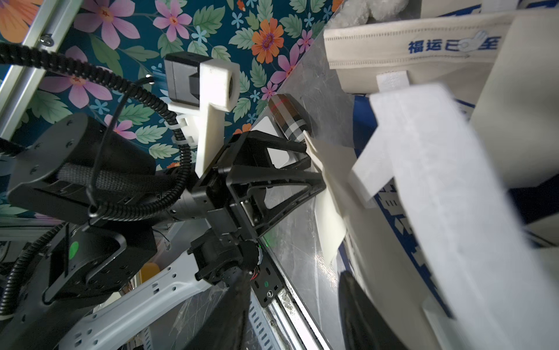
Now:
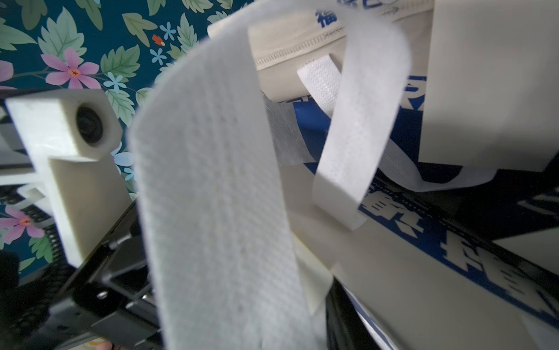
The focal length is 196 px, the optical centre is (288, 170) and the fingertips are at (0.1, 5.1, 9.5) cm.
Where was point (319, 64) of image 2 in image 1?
[396, 75]
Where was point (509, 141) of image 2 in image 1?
[521, 167]
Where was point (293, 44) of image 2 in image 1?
[383, 58]
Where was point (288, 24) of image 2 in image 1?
[387, 45]
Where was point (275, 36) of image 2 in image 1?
[372, 50]
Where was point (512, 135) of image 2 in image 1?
[524, 164]
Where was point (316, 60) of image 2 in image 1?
[395, 72]
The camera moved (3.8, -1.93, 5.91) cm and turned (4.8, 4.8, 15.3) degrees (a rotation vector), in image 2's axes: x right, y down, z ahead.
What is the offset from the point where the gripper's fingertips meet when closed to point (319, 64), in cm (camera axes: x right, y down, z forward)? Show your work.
Match in image 1: (396, 75)
Lens distortion: small, but non-square pixels can throw off triangulation
Depth by eye ≈ 12.7 cm
Right of the camera ≈ 2.0 cm
Down from the camera ≈ -6.4 cm
Offset = (right, down, depth) − fingertips = (2.0, -6.4, 12.7) − (0.1, 5.1, 9.5) = (1.9, -11.5, 3.2) cm
Between the fingers? no
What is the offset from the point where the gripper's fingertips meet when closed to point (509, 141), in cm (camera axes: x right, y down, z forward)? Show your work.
Match in image 1: (521, 167)
Lens distortion: small
Corrected for the turn = (521, 167) rotated by (-4.8, -4.8, -15.3) degrees = (477, 129)
Shift in x = 477 − 509 = -32 px
Pixels from centre = 477 − 288 = 189 px
Depth = (focal length × move right − pixels from centre × move ahead) / shift = (196 × 3.8 − 189 × 5.91) / (-32) = (744.8 − 1116.99) / (-32) = -372.19 / (-32) = 11.6 cm
Right of the camera = (x − centre x) × depth / focal length = (509 − 288) × 11.6 / 196 = 13.1 cm
Down from the camera = (y − centre y) × depth / focal length = (141 − 170) × 11.6 / 196 = -1.7 cm
Offset = (right, down, depth) − fingertips = (13.1, -1.7, 11.6) − (0.1, 5.1, 9.5) = (13.0, -6.8, 2.1) cm
Between the fingers? no
